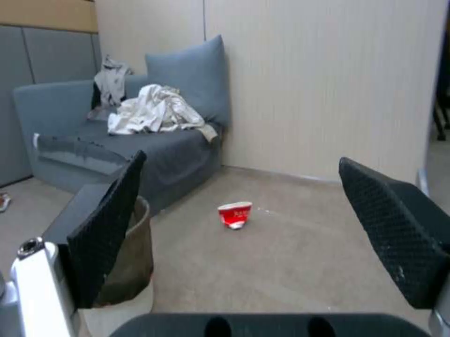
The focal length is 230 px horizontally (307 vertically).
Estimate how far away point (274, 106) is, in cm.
144.2
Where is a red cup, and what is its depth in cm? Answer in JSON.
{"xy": [233, 214], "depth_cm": 104.1}
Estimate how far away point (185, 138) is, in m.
1.306
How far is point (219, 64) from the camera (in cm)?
146.7
